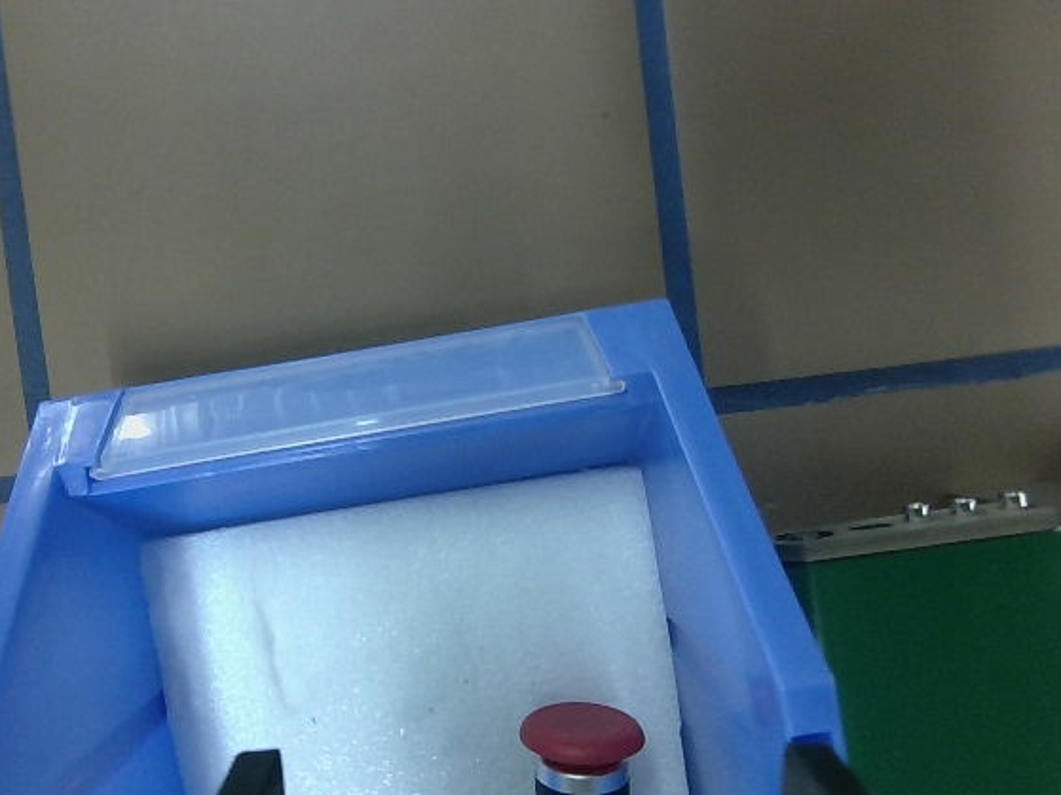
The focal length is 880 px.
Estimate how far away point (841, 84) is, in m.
0.32
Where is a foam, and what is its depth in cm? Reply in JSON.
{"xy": [384, 640], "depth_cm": 30.1}
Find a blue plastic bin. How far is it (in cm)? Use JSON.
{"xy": [50, 786], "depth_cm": 23.6}
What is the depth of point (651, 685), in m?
0.30
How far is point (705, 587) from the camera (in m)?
0.23
